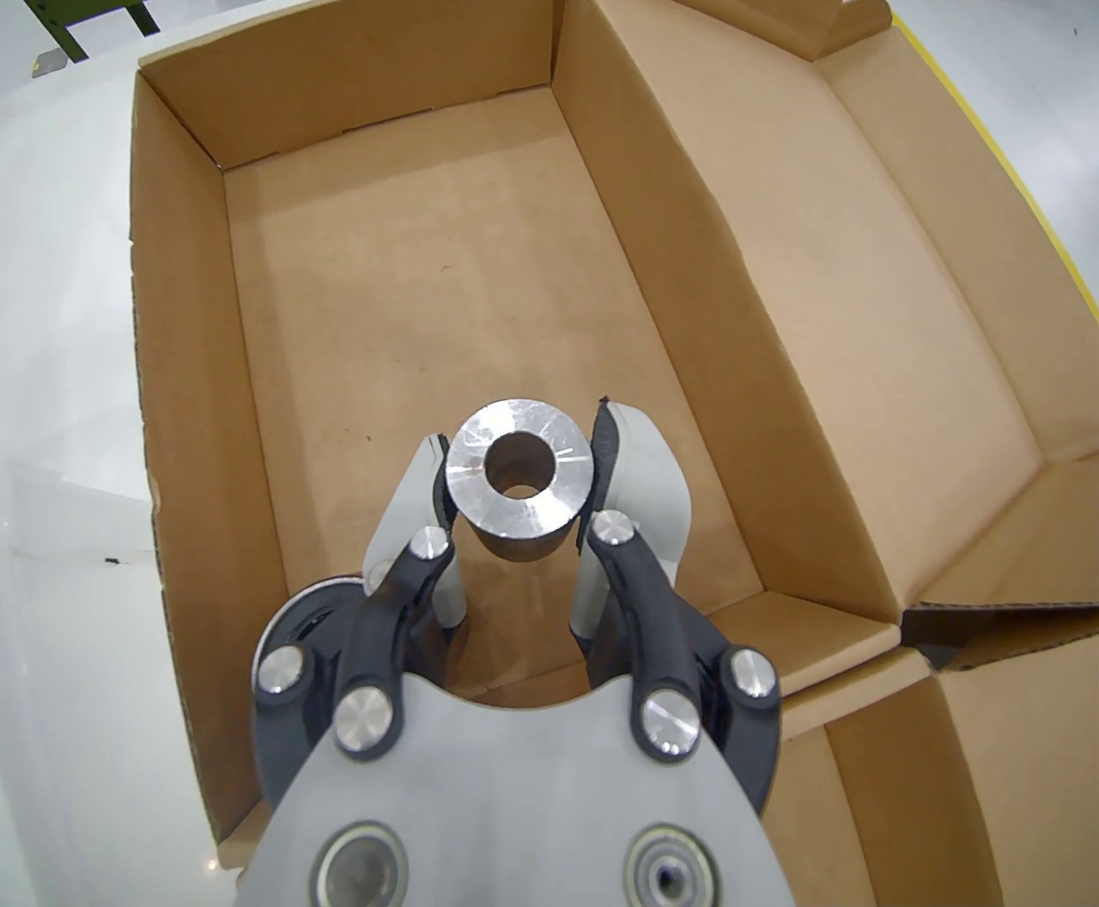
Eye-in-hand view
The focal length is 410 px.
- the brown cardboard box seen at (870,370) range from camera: 0.14 m
